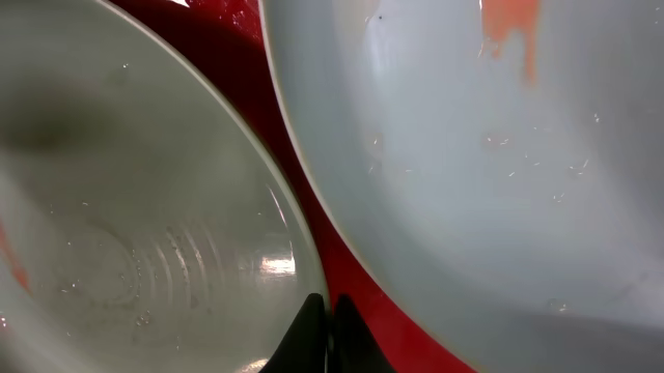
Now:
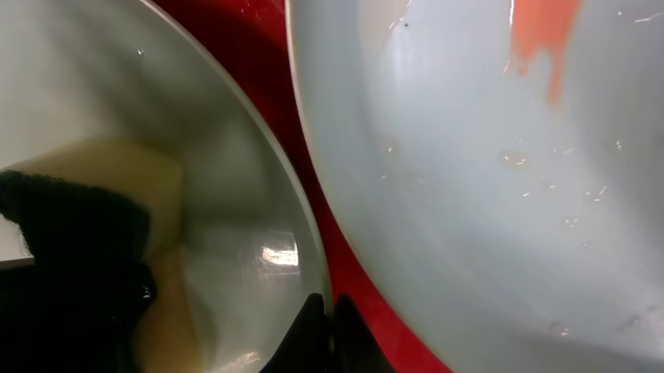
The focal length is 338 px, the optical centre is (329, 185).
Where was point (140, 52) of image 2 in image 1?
[125, 66]
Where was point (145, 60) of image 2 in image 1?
[130, 73]
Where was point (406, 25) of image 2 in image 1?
[380, 17]
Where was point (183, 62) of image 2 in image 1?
[166, 72]
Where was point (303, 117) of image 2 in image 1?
[286, 116]
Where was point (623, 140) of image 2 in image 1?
[600, 112]
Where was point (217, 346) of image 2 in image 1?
[223, 351]
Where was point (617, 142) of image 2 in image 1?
[595, 114]
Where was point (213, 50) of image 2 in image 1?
[194, 58]
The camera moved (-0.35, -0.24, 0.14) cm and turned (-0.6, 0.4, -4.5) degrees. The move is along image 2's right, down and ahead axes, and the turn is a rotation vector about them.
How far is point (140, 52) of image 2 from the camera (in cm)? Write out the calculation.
Match in image 1: (125, 66)
Lens distortion: small
Without the rotation = (125, 66) rotated by (0.6, -0.4, 4.5) degrees = (131, 46)
Shift in x = 131 - 140 = -9 px, too small to triangulate
Estimated depth ≈ 9.2 cm
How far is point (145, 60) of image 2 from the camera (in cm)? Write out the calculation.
Match in image 1: (130, 73)
Lens distortion: small
Without the rotation = (130, 73) rotated by (0.6, -0.4, 4.5) degrees = (136, 53)
Shift in x = 136 - 145 = -9 px, too small to triangulate
Estimated depth ≈ 9.2 cm
